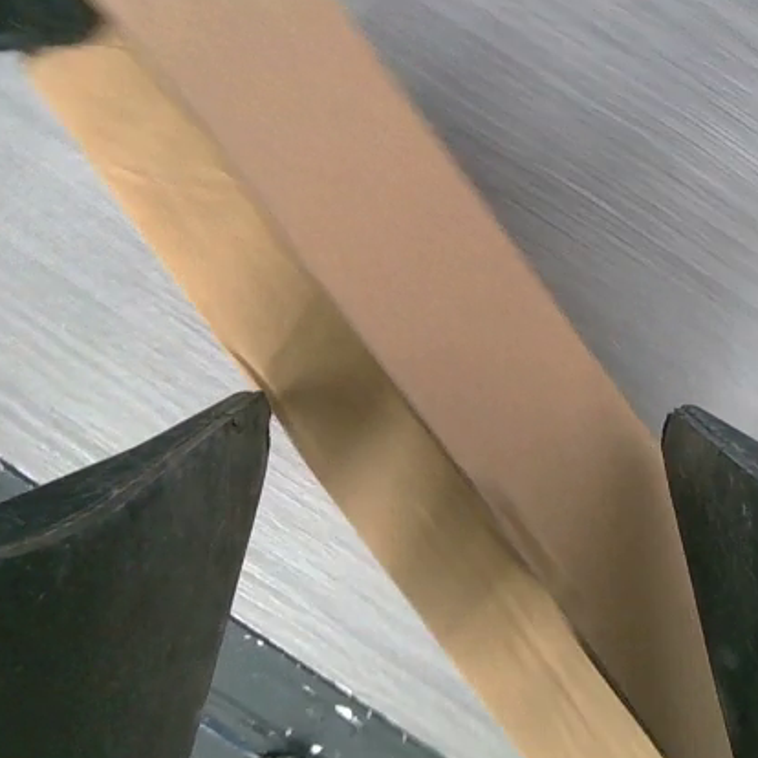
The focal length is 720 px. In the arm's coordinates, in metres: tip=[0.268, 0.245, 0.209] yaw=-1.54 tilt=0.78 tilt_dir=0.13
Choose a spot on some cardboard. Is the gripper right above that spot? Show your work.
Cardboard: pixel (268, 158)
Spot straight below the gripper: (463, 417)
Error right in the image ≈ -0.034 m
Error up in the image ≈ 0.051 m
Image right, in the arm's axes = (cos(yaw), sin(yaw)) = (cos(-1.54), sin(-1.54)) = (0.031, -1.000)
Image up, in the arm's axes = (-sin(yaw), cos(yaw)) = (1.000, 0.031)
Move = error right × image right + error up × image up = -0.034 × (0.031, -1.000) + 0.051 × (1.000, 0.031) = (0.050, 0.036) m
Goal = tip + move = (0.268, 0.245) + (0.050, 0.036) = (0.318, 0.281) m
Length of the move = √(0.050² + 0.036²) = 0.062 m
Lined up (within 0.02 m)? 0.062 ≥ 0.02, so no
